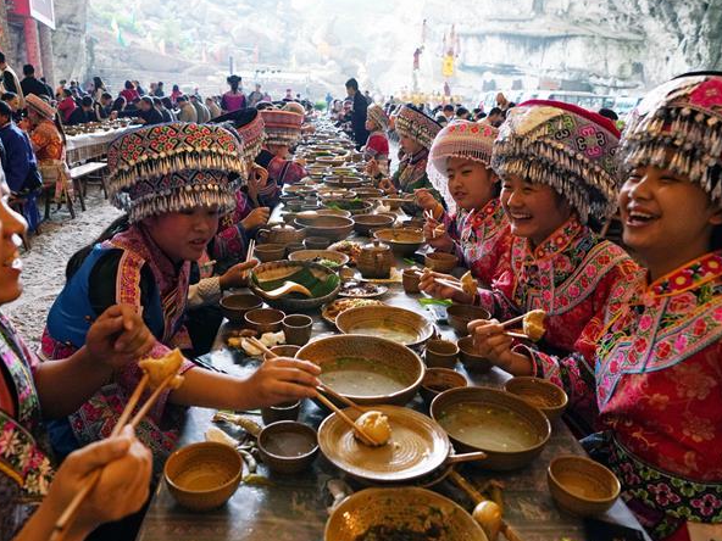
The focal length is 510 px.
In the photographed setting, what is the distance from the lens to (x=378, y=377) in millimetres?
2391

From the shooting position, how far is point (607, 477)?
68.6 inches

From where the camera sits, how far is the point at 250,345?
2.36 metres

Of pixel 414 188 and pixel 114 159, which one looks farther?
pixel 414 188

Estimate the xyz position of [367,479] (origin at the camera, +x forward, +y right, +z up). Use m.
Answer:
(1.58, 0.01, -0.65)

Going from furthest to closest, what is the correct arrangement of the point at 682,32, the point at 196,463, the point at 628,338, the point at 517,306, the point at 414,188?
the point at 682,32
the point at 414,188
the point at 517,306
the point at 628,338
the point at 196,463

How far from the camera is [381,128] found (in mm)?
10054

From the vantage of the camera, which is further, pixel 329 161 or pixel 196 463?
pixel 329 161

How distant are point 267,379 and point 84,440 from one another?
1117 millimetres

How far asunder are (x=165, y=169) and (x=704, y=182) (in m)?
2.25

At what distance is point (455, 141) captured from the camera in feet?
13.5

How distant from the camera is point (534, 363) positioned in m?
2.41

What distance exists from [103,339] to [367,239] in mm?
3235

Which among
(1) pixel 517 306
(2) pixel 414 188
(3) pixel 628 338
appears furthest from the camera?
(2) pixel 414 188

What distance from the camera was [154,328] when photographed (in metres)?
2.48

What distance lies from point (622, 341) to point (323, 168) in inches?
275

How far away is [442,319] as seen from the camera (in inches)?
121

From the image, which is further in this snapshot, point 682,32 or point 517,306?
point 682,32

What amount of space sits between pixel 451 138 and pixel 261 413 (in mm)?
2897

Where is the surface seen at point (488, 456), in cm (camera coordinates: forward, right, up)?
(177, 42, -63)

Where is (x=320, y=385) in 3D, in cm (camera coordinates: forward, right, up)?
(191, -16, -43)

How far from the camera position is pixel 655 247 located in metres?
2.11

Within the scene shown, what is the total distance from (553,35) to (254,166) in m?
43.0
